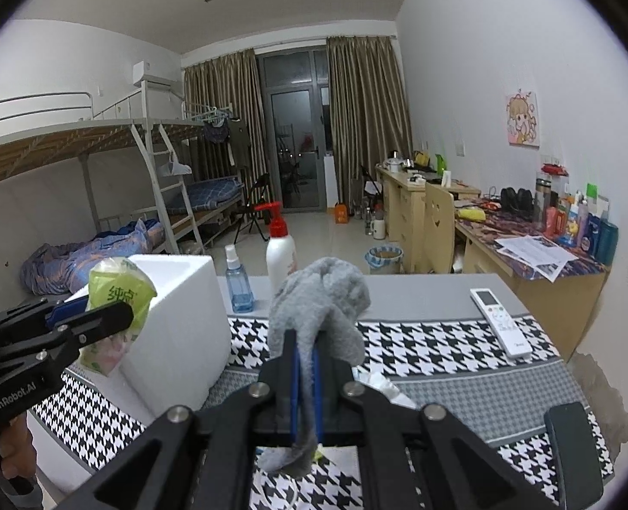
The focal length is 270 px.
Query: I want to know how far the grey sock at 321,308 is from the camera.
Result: 12.3 centimeters
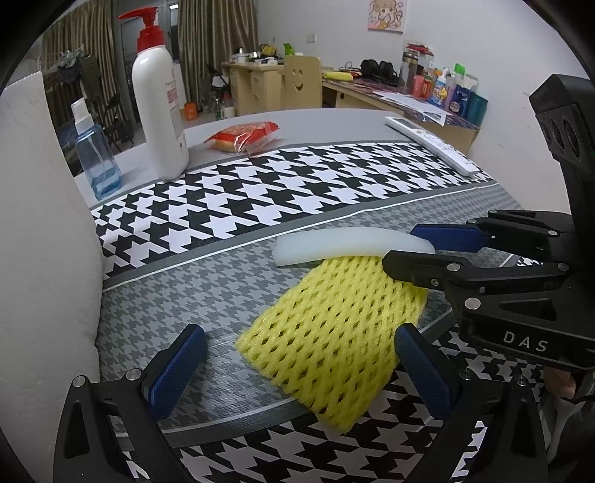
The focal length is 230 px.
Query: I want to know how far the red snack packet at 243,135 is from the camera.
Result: 22.7 centimeters
